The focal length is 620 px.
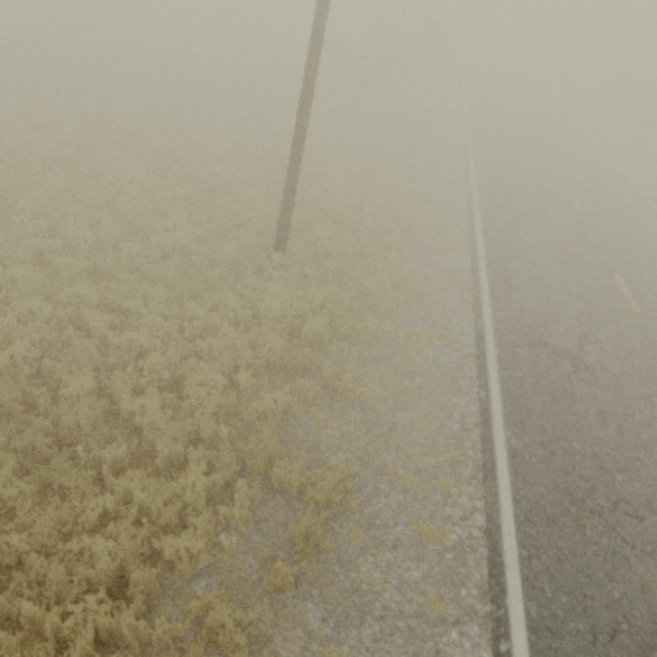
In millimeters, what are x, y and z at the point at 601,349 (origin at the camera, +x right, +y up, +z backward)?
(5552, -400, -13026)

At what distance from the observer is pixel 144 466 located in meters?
8.28

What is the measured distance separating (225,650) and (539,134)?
105 feet

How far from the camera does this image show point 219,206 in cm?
1541

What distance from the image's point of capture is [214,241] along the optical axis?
13.8m

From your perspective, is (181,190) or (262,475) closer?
(262,475)

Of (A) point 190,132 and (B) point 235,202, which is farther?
(A) point 190,132

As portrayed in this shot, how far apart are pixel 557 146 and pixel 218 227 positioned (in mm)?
23038

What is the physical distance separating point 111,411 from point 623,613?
23.1ft

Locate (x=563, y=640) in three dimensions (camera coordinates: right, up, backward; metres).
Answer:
(2.53, -3.37, -7.08)

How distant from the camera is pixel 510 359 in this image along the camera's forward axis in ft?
39.6

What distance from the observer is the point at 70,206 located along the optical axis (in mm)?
13208

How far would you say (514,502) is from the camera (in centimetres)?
877

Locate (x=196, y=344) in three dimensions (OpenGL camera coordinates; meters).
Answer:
(-2.22, -0.24, -10.29)

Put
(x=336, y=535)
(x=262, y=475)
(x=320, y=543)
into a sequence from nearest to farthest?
(x=320, y=543) → (x=336, y=535) → (x=262, y=475)

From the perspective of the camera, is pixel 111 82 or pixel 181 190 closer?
pixel 181 190

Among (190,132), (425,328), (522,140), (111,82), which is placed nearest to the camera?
(425,328)

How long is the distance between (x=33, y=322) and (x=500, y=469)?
780 cm

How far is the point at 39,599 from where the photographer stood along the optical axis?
645cm

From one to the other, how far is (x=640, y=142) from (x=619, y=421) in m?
30.8

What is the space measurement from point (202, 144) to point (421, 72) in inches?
1080
